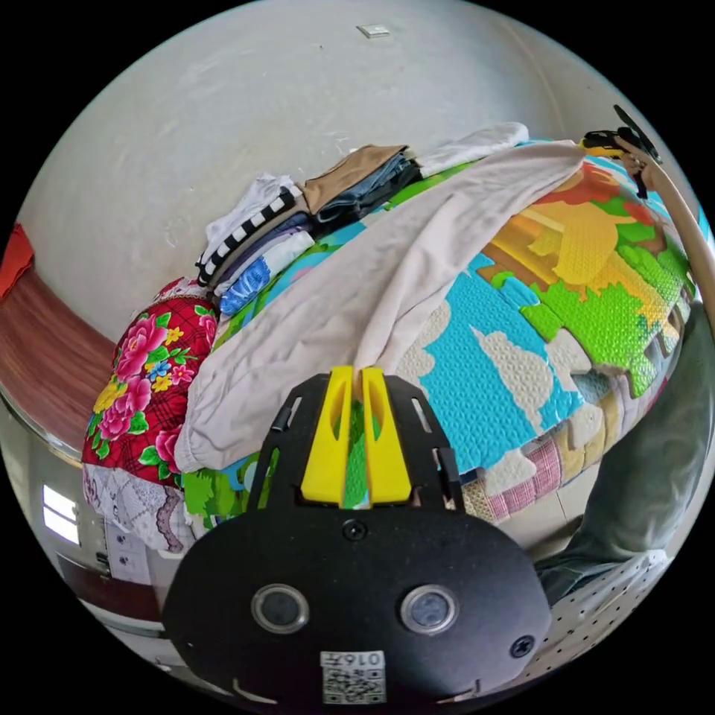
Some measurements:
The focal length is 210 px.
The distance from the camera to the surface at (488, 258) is 8.9 in.
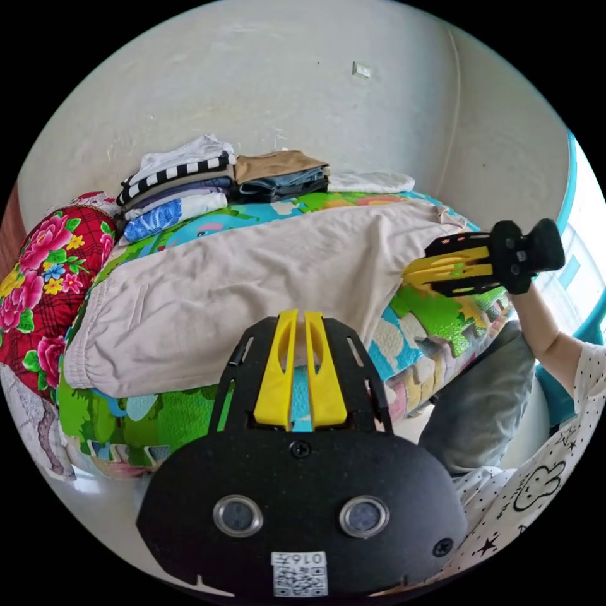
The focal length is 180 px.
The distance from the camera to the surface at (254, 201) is 22.2 in.
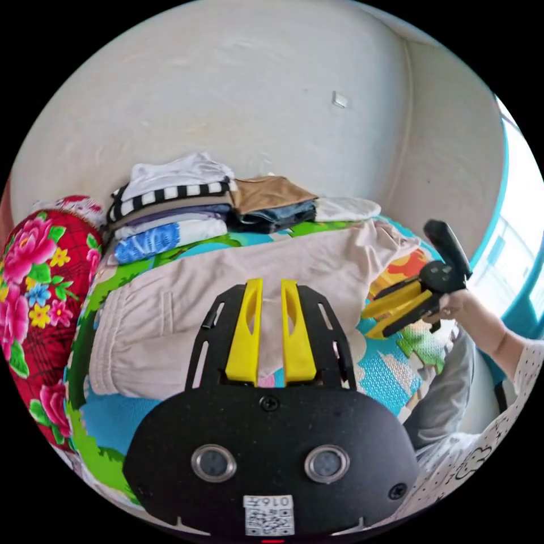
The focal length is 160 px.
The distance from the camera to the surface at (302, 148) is 30.3 in.
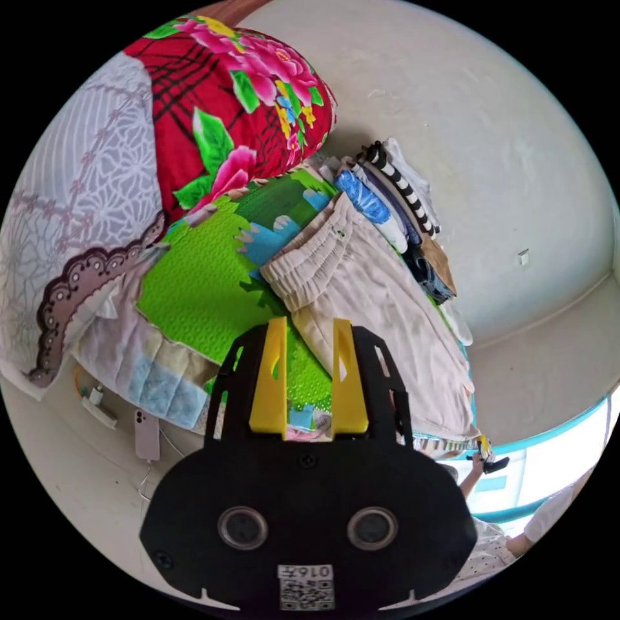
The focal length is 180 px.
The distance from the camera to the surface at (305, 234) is 11.8 in.
